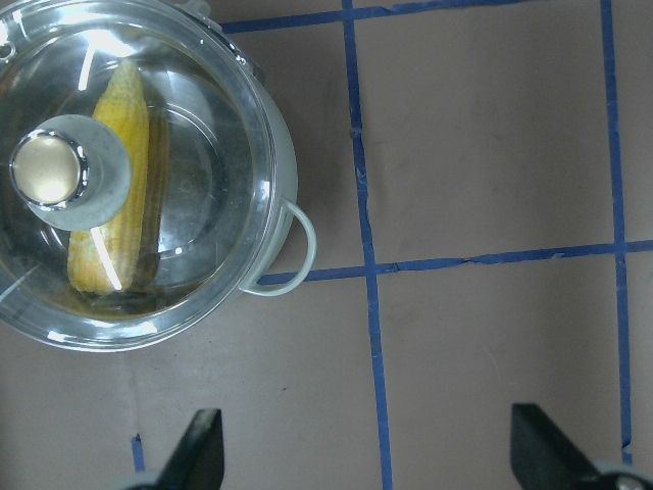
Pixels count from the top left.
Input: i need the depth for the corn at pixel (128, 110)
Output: Roughly 35.3 centimetres from the viewpoint.
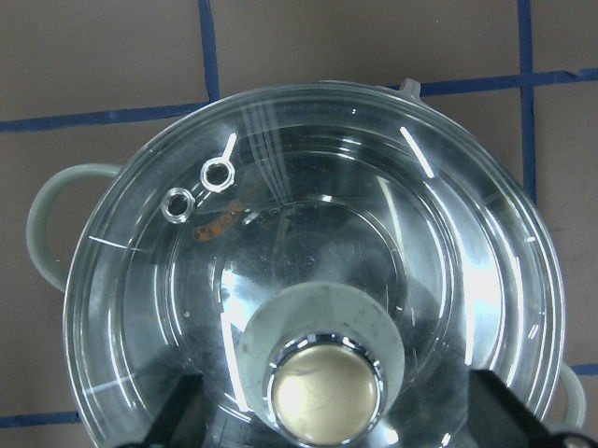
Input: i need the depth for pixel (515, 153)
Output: Roughly 33.8 centimetres from the viewpoint.
